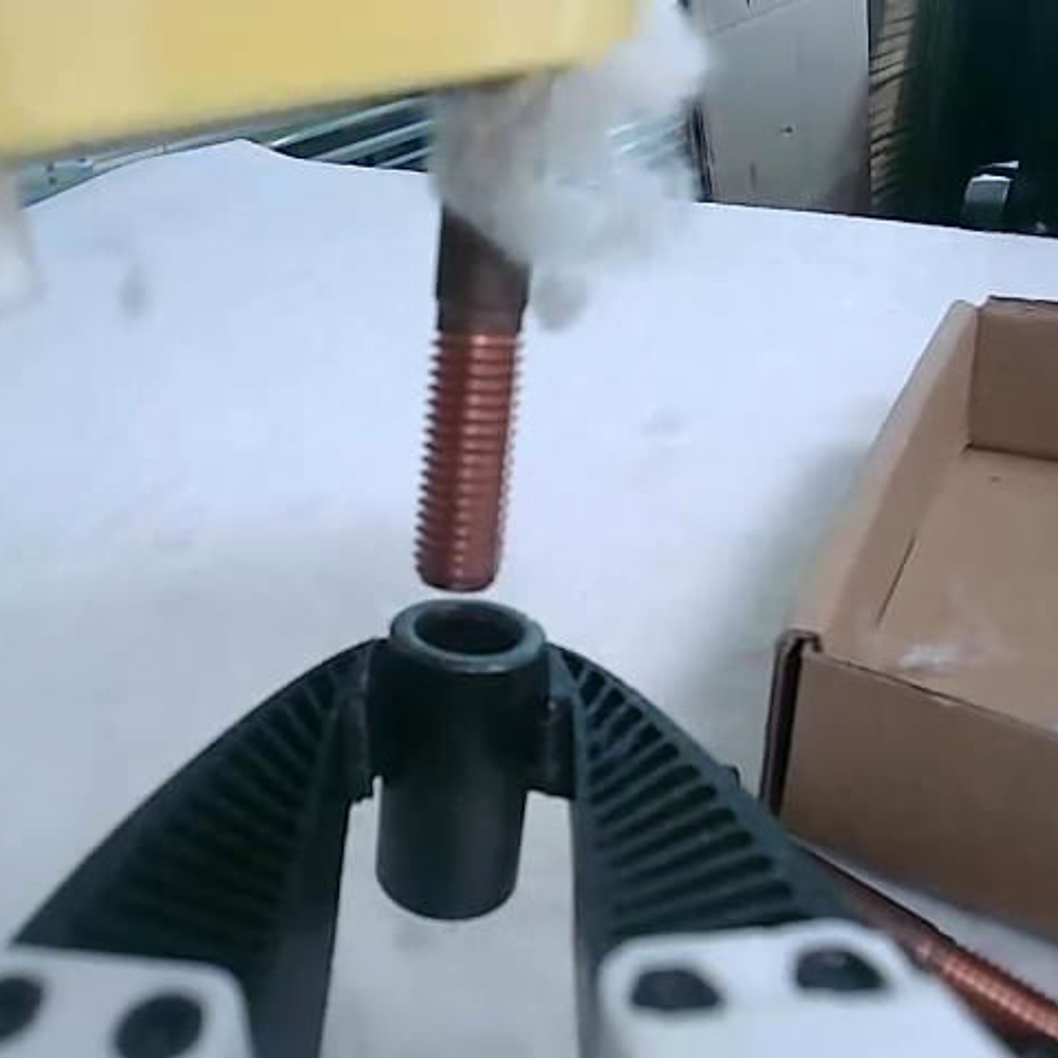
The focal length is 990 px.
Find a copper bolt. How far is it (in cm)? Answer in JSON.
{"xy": [483, 292], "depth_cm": 9.2}
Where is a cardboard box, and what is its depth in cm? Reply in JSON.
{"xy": [977, 717], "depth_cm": 13.9}
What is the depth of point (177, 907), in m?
0.08
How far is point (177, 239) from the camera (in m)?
0.52
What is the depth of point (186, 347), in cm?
39.5
